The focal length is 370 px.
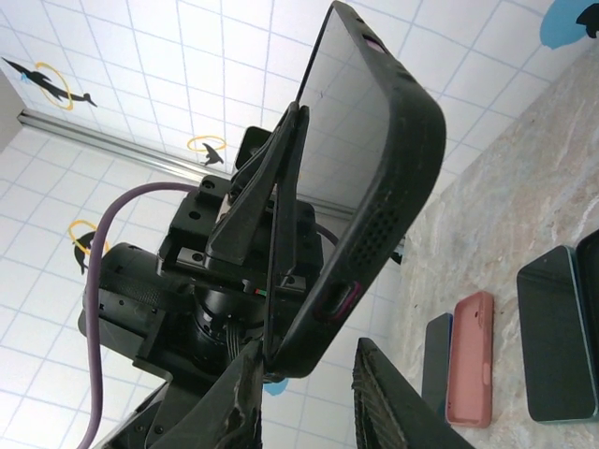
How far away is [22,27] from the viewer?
642 millimetres

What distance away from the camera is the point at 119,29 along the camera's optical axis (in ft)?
1.934

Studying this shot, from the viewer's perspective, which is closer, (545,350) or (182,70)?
(545,350)

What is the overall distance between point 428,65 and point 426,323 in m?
0.387

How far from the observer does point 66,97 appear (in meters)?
0.784

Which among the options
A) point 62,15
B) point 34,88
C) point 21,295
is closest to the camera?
point 62,15

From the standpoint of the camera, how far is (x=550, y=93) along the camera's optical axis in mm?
445

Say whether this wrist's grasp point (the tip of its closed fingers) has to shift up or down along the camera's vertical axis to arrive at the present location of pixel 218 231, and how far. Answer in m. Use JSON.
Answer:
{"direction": "up", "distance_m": 0.032}

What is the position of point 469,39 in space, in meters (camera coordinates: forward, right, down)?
(0.452, 0.207, -0.231)

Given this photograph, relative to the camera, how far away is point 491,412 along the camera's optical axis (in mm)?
368

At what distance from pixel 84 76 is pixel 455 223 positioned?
2.441 ft

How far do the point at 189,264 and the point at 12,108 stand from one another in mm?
915

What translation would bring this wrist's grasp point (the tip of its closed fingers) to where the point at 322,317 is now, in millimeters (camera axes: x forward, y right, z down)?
(-16, 2, -15)

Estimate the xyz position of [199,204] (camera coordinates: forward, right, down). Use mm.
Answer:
(217, -61, -12)

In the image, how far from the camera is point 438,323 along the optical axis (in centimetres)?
51.9

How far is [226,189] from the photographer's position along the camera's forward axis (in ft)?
0.724

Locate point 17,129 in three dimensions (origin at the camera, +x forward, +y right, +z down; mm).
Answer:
(851, -672, -225)

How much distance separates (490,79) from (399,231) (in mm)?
526

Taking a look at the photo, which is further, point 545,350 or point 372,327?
point 372,327

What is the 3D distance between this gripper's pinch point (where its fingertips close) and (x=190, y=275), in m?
0.118

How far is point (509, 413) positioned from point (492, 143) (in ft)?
1.259

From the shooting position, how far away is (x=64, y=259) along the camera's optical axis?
2.494 feet

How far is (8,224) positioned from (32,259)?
98mm

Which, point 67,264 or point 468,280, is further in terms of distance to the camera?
point 67,264

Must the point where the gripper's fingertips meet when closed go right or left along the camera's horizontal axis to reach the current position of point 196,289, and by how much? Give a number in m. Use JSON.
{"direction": "left", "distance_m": 0.070}

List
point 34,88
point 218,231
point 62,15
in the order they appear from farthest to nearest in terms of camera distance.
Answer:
1. point 34,88
2. point 62,15
3. point 218,231

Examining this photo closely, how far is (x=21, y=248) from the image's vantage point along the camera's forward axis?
0.754m
